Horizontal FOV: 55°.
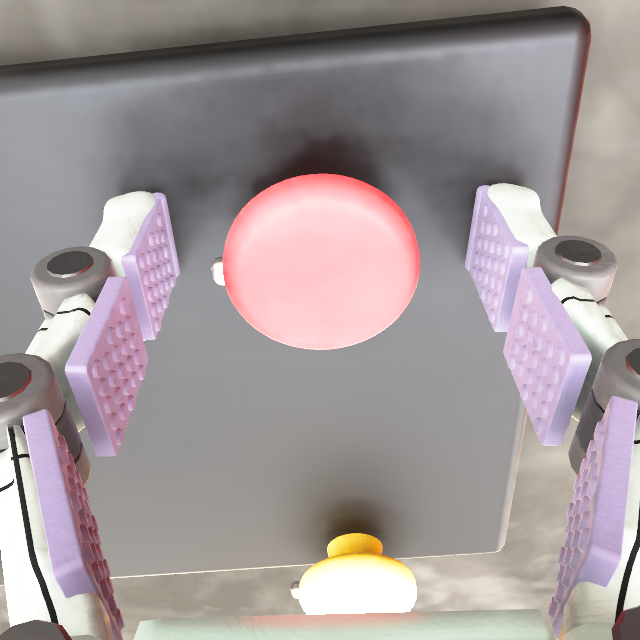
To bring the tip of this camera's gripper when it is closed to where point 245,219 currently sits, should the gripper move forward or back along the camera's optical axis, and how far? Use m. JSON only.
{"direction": "back", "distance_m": 0.019}

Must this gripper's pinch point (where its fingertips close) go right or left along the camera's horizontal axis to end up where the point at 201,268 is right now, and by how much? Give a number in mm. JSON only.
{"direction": "left", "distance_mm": 31}

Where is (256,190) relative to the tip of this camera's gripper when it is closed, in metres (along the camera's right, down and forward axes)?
(-0.016, -0.016, 0.004)

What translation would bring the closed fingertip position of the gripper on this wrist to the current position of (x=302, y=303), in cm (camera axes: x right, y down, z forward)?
(-0.4, 1.0, -0.8)

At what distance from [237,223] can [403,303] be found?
39 mm

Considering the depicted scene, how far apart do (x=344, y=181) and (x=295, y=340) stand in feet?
0.125

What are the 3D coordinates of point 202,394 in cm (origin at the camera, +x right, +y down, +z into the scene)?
(-3.5, 2.2, 18.5)

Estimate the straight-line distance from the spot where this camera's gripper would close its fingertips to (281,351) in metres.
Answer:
0.044

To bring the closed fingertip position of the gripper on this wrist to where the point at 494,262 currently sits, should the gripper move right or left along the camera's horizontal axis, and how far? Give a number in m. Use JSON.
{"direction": "right", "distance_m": 0.037}

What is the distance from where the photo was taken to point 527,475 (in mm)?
247

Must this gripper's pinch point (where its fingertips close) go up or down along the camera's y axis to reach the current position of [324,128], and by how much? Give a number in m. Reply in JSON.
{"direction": "up", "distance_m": 0.028}

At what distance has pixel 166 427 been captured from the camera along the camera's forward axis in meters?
0.194

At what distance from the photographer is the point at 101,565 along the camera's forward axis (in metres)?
0.083

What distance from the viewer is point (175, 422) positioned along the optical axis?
19.3 centimetres

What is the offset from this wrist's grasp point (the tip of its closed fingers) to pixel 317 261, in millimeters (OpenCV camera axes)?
(-1, 2, -15)

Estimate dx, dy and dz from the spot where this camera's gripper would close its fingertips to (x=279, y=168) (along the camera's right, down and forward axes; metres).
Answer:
(-0.010, -0.021, 0.000)

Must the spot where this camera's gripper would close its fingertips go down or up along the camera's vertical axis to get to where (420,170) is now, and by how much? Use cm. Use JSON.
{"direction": "up", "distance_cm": 2.1}

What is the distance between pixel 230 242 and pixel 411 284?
3.9 centimetres

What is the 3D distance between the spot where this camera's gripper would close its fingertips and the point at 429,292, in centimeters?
3.7

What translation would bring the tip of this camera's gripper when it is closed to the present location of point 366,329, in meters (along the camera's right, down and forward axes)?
(0.010, 0.016, -0.003)
